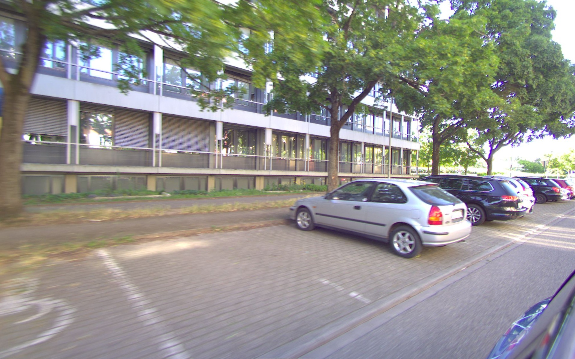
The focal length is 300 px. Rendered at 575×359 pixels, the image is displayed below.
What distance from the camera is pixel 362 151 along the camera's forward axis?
28317 millimetres

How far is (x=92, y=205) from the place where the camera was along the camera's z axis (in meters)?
9.32

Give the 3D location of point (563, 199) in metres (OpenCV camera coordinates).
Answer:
(18.38, 1.47, 19.54)

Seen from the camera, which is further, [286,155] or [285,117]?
[286,155]

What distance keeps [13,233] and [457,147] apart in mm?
40831

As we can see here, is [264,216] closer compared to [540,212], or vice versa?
[264,216]

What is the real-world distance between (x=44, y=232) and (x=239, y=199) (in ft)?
23.7

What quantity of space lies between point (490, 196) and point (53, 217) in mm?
11374

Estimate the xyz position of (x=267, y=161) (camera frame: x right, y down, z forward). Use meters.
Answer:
(-1.25, -1.05, 22.55)

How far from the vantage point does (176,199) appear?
11738 mm

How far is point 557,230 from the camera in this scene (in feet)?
28.2

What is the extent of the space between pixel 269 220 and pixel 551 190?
18045 millimetres

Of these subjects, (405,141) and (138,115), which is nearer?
(138,115)

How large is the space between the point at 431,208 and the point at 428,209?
2.5 inches

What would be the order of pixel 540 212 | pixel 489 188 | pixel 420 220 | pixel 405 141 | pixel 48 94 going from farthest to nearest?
1. pixel 405 141
2. pixel 48 94
3. pixel 540 212
4. pixel 489 188
5. pixel 420 220

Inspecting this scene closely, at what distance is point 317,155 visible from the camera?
85.5ft

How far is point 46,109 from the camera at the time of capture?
45.9ft

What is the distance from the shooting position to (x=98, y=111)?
50.4 feet

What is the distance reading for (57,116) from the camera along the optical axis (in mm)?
14306

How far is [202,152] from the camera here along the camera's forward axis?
19150 millimetres

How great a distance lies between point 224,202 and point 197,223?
4.33 meters

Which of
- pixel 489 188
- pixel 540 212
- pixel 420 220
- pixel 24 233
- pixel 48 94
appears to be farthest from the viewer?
pixel 48 94

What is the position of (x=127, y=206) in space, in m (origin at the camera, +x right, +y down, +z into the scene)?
(-4.79, 0.91, 9.09)
